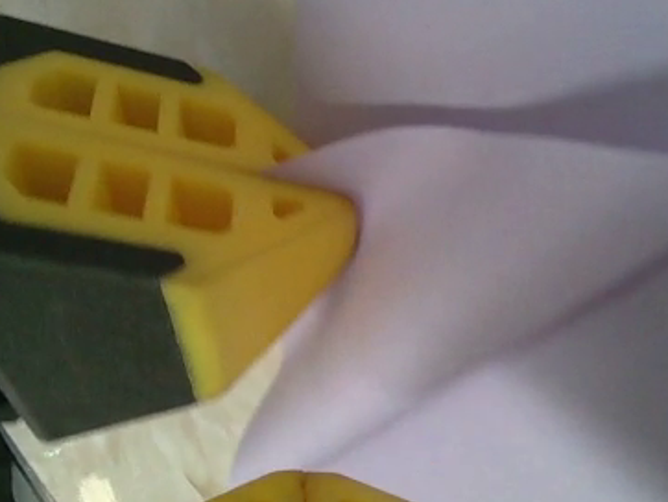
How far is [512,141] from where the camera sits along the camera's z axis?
0.106m

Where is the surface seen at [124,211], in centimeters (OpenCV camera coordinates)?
(-3.3, -0.6, 11.3)

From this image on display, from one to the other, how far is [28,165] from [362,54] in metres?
0.058

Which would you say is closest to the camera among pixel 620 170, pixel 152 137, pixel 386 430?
pixel 620 170

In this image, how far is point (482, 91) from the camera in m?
0.108

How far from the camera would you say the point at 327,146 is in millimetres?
135

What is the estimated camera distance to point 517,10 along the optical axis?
3.98 inches

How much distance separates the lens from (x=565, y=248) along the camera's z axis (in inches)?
4.02

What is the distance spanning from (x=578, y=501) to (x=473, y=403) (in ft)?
0.069

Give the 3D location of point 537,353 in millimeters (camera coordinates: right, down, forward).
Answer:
(30, 15, 109)

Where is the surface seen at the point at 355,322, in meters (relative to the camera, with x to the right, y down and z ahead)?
(0.004, 0.013, 0.137)

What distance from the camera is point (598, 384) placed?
0.103m

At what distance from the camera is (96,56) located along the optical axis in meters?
0.124

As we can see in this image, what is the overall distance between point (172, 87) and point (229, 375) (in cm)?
5.1

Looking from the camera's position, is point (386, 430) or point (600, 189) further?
point (386, 430)

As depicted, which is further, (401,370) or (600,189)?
(401,370)

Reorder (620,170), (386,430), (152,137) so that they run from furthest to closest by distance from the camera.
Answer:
(386,430)
(152,137)
(620,170)

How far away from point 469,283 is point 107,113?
6.4 centimetres

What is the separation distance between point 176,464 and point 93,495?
79 mm

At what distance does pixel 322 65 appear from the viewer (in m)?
0.132

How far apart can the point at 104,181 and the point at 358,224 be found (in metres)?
0.044

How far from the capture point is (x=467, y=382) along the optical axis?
12.0 cm

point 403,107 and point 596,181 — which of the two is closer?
point 596,181
